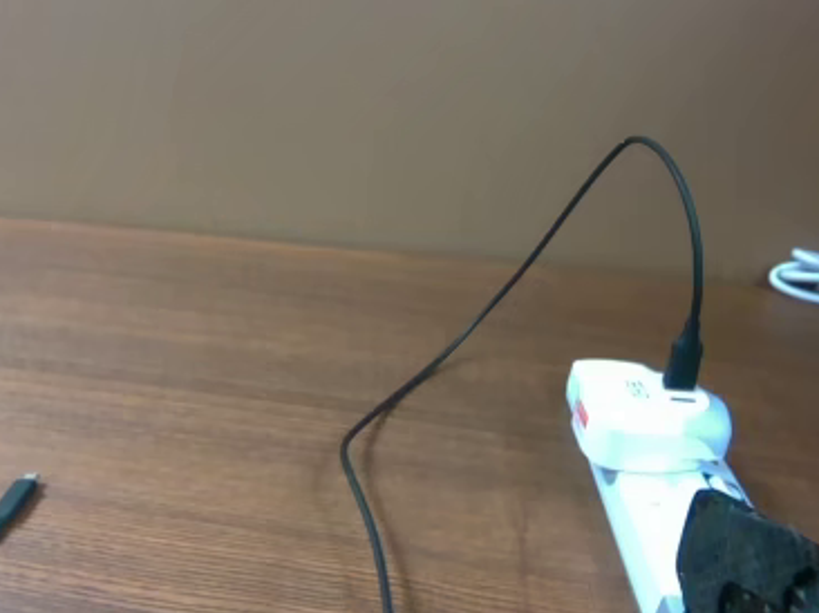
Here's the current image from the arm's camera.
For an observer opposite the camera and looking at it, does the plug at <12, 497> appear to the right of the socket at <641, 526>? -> yes
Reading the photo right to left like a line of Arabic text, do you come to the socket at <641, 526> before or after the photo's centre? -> before
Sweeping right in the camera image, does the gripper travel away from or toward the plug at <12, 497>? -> away from
